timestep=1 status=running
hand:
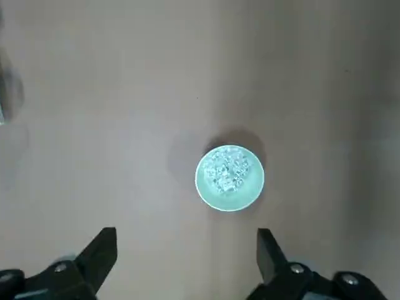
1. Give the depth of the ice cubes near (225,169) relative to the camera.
0.509 m.
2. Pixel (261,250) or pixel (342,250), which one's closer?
Pixel (261,250).
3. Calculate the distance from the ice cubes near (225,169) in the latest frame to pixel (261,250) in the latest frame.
0.381 m.
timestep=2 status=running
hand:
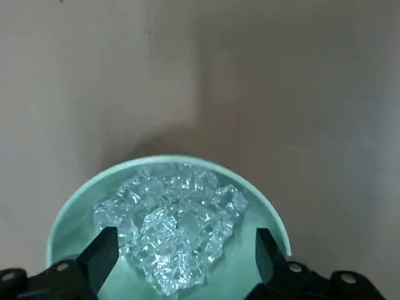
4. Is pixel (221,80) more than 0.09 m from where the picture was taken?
Yes.
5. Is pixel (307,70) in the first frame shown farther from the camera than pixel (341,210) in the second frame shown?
Yes.
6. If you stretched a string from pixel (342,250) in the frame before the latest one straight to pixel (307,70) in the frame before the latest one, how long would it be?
0.407 m.
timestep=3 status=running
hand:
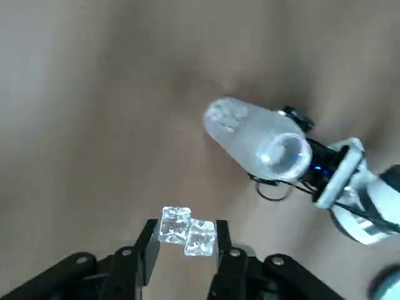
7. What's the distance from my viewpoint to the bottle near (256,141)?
0.305 m.
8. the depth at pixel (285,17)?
0.469 m.
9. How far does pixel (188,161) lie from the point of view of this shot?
0.508 m.
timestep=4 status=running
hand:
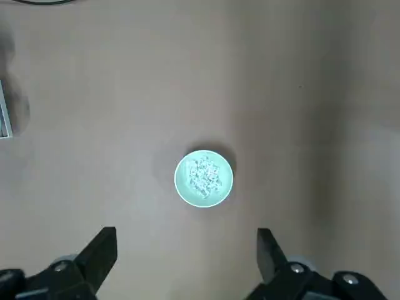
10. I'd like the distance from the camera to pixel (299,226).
0.620 m.
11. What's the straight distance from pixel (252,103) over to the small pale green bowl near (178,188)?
0.271 m.
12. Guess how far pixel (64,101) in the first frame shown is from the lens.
0.505 m.
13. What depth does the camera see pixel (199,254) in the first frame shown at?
0.560 m.
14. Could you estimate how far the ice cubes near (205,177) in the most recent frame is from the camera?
0.596 m.
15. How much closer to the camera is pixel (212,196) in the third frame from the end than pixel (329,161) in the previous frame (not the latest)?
0.264 m.
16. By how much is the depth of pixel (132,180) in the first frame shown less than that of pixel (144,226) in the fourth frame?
0.097 m.
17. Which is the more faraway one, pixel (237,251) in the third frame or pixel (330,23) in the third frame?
Pixel (330,23) in the third frame.
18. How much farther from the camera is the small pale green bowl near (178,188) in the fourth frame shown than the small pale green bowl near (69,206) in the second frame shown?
0.446 m.
